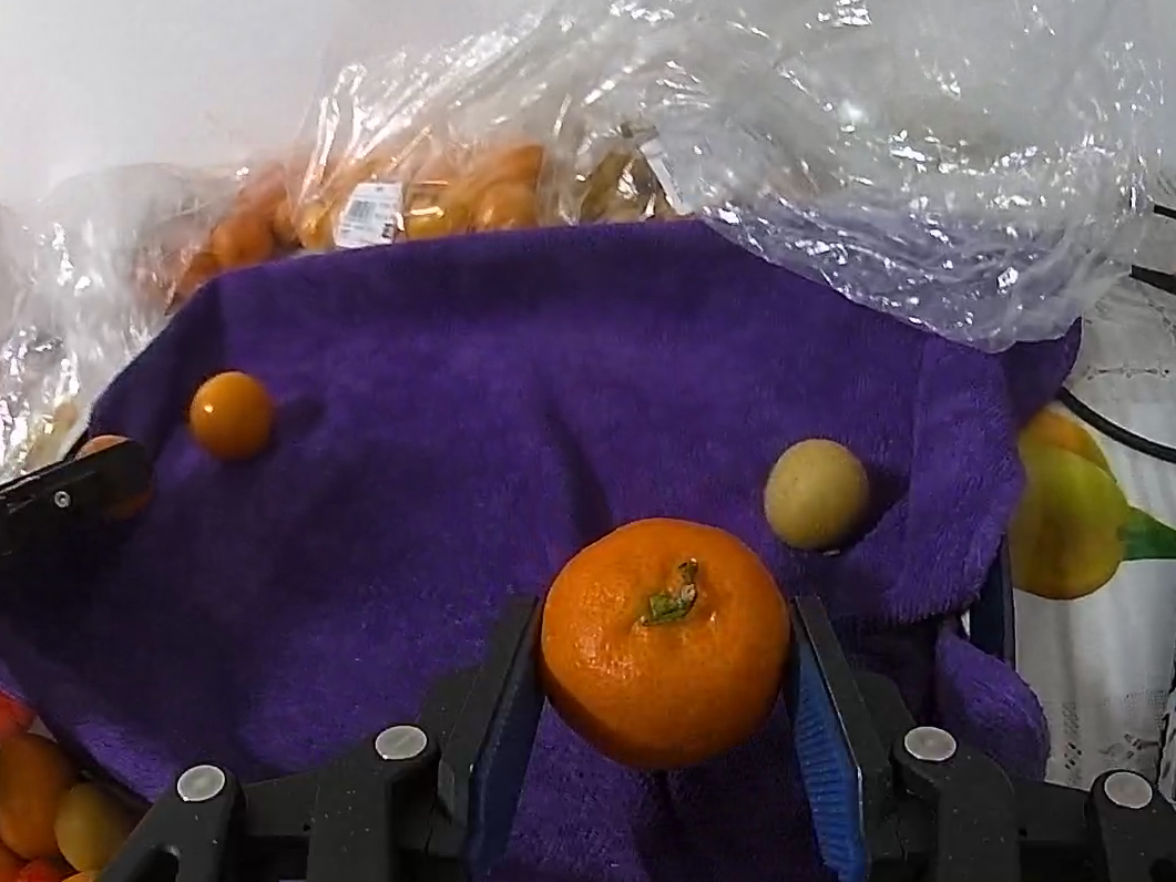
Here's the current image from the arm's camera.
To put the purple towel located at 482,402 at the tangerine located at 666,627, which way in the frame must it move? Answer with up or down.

Down.

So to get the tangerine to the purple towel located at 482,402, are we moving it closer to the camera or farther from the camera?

Farther.

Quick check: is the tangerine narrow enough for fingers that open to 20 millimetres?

Nope.

